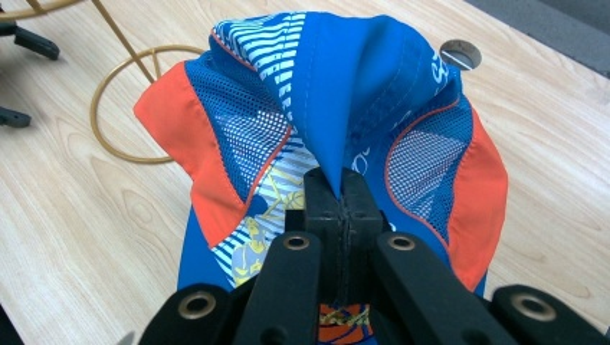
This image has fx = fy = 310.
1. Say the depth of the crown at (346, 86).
From the viewpoint of this photo, the crown at (346, 86) is 0.099 metres away.
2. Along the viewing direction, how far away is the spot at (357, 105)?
Judging by eye, the spot at (357, 105) is 0.113 metres from the camera.
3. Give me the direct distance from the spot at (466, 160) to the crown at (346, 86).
The distance from the spot at (466, 160) to the crown at (346, 86) is 0.072 metres.
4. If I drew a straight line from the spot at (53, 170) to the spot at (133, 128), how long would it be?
A straight line from the spot at (53, 170) to the spot at (133, 128) would be 0.086 metres long.
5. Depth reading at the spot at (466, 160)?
The camera sees the spot at (466, 160) at a depth of 0.136 metres.
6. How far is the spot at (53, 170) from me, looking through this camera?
The distance between the lens and the spot at (53, 170) is 0.316 metres.
